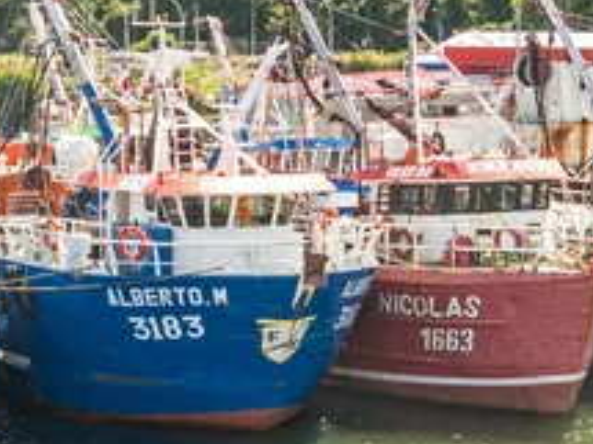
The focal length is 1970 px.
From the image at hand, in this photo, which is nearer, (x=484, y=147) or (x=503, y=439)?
(x=503, y=439)

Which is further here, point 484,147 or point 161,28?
point 484,147

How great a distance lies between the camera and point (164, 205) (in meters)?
42.0

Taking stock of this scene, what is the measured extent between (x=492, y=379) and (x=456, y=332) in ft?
4.30

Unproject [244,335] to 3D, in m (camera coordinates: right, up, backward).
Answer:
(-1.09, -2.35, -41.16)

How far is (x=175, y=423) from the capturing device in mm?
42941

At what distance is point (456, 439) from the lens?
42.8 meters

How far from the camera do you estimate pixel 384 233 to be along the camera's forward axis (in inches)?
1789

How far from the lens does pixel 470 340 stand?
44098mm

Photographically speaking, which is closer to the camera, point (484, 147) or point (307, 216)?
point (307, 216)

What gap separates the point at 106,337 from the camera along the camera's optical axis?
1673 inches

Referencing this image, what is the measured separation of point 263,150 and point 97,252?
8.07 metres

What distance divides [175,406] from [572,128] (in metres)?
25.4

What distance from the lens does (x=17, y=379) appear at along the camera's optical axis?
46.0 m

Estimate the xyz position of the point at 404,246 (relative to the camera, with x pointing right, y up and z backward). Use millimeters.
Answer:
(2481, -570, -45431)

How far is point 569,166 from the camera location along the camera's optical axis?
60488mm

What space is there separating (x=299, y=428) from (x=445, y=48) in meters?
36.4

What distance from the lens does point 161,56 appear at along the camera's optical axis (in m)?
44.3

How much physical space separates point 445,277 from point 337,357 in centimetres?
397

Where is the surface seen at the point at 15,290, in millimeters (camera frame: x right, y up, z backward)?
(-6303, -1540, -44244)

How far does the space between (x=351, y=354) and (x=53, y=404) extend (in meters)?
7.04
